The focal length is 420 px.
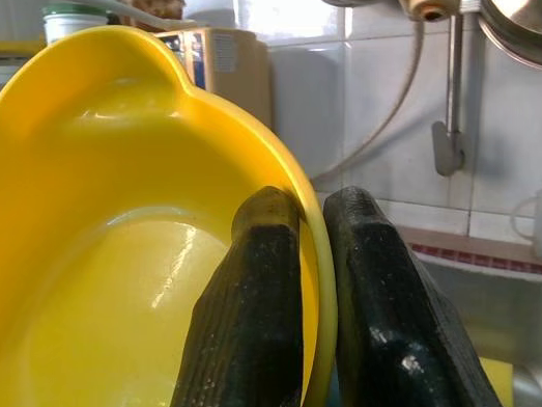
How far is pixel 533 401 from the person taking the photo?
48.1 centimetres

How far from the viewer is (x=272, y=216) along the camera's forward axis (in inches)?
3.07

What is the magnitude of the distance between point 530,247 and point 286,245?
573 millimetres

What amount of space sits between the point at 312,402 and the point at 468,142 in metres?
0.56

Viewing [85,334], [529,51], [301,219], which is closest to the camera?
[301,219]

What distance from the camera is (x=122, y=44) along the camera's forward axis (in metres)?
0.12

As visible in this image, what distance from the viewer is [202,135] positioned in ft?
0.42

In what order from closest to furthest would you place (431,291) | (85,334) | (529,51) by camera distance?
1. (431,291)
2. (85,334)
3. (529,51)

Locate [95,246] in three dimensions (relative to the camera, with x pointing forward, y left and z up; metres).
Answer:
(0.155, 0.065, -0.016)

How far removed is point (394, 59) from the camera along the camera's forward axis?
1.899ft

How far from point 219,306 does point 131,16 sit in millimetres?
584

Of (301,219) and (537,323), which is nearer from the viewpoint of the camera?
(301,219)

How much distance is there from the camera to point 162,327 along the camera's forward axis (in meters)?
0.14

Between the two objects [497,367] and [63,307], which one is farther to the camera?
[497,367]

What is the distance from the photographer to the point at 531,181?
52.6 cm

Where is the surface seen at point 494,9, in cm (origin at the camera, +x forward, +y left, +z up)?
(46.0, -25.4, 22.0)

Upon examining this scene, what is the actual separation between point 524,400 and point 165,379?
50.8cm

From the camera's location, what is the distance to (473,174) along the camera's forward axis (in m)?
0.56

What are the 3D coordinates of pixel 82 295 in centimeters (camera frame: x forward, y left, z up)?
(15.1, 6.8, -3.3)

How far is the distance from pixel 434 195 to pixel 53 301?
1.789 ft

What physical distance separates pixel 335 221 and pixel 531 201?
546 millimetres

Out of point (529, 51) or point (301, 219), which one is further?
point (529, 51)

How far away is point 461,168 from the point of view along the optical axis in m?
0.57
